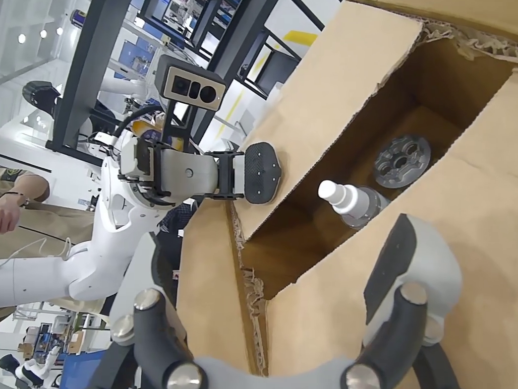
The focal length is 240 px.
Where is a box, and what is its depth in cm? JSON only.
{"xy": [291, 312], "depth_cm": 17.8}
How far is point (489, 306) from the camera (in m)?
0.09
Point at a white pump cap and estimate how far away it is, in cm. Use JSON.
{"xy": [348, 200], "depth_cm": 19.1}
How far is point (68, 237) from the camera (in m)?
0.75
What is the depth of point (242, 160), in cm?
24.3
